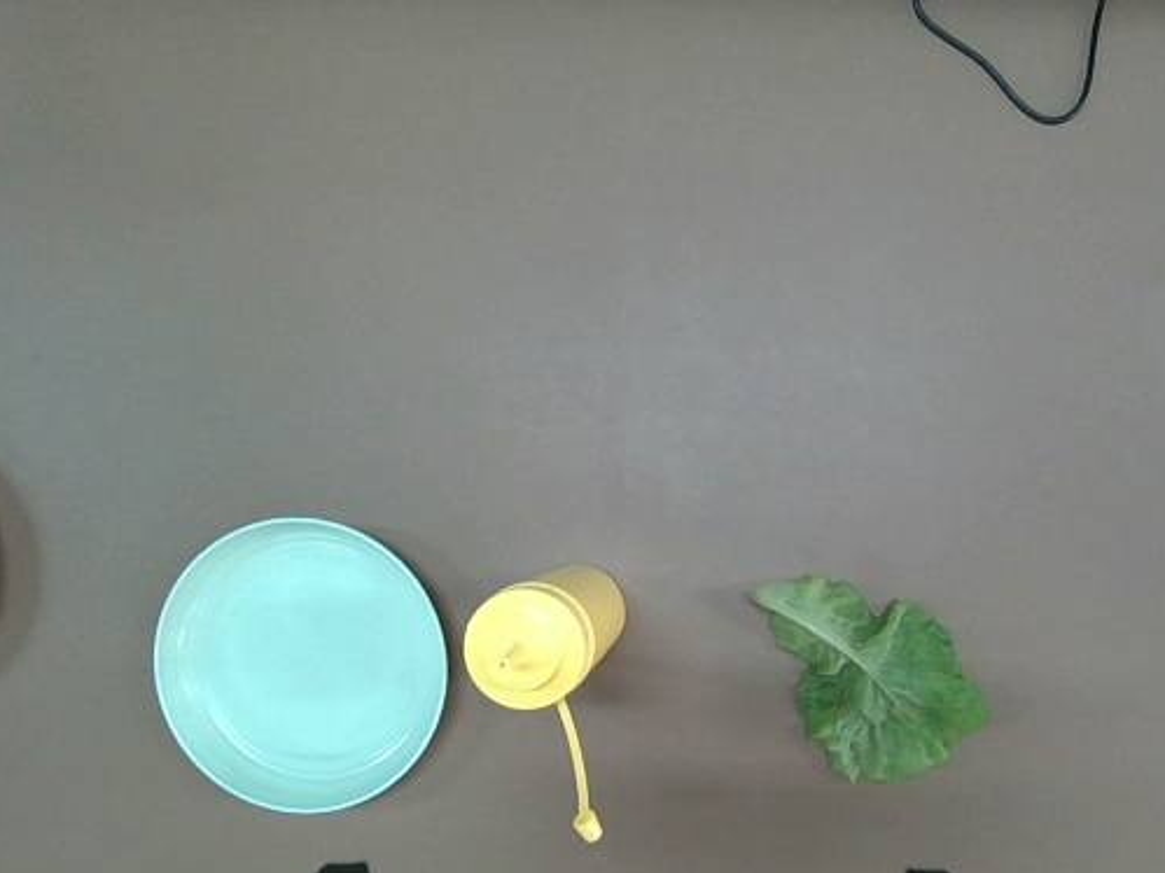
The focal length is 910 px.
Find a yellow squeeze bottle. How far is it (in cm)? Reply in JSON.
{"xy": [531, 643], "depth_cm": 44.5}
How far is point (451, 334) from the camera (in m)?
0.607
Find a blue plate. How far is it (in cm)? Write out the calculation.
Pixel: (297, 636)
Opposite edges: (155, 665), (447, 665)
Apparent size = 447 - 155 = 292 px
Actual size ≈ 19.6 cm
Depth = focal length × actual size / apparent size = 910 × 19.6 / 292 = 61.1 cm
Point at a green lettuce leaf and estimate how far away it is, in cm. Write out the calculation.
Pixel: (890, 699)
Opposite edges: (843, 583), (919, 774)
Apparent size = √((919 - 843)² + (774 - 583)²) = 206 px
Actual size ≈ 14.0 cm
Depth = focal length × actual size / apparent size = 910 × 14.0 / 206 = 61.8 cm
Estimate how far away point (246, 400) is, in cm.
61.3
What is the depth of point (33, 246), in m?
0.611
